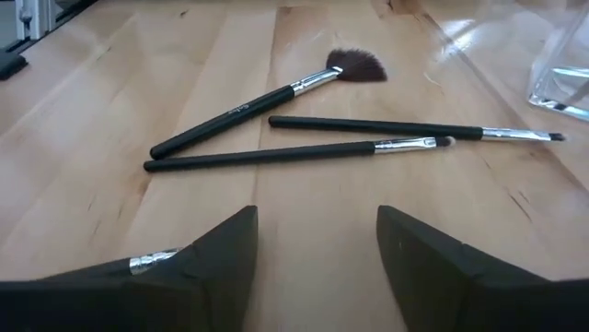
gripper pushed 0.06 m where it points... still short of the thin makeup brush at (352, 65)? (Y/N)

Y

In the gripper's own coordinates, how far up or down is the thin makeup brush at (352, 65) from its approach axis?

0.049 m up

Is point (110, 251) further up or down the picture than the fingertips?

down

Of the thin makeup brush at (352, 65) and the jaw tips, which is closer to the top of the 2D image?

the thin makeup brush at (352, 65)

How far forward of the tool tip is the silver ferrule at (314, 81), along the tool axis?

0.093 m

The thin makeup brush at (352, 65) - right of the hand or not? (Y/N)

Y

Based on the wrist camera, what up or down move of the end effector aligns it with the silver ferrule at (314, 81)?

0.041 m up

